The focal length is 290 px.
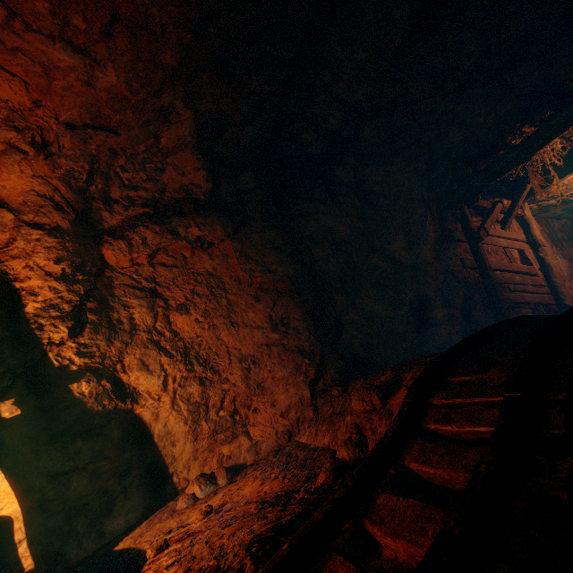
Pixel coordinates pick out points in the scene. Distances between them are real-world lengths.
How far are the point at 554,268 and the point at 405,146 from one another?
5061 mm

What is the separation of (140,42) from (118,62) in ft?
1.00

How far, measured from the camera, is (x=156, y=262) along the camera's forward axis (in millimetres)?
4117

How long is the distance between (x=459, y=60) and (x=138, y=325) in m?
6.15

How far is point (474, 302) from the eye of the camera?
6.95 meters

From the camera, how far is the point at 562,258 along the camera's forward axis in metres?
9.06

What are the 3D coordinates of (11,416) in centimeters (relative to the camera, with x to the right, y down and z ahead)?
(-268, 127, 279)

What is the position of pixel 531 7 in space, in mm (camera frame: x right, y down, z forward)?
(3369, -3837, 3941)

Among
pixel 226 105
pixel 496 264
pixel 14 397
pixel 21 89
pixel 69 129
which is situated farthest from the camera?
pixel 496 264

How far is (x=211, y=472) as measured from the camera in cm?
346

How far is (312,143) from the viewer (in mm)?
5641

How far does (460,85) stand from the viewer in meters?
4.82

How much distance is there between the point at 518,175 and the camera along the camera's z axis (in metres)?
7.32

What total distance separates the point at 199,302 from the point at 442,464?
11.2ft

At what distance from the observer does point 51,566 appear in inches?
113

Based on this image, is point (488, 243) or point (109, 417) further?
point (488, 243)

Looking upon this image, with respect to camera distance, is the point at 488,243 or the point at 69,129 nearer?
the point at 69,129

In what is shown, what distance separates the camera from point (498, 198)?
25.7ft

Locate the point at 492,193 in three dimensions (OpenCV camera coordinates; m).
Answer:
(5.62, -2.53, 7.81)

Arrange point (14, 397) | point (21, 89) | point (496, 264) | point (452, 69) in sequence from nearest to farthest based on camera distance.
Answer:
1. point (21, 89)
2. point (14, 397)
3. point (452, 69)
4. point (496, 264)

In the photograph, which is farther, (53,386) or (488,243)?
(488,243)

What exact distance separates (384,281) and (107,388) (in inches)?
197

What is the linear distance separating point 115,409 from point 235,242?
2765mm
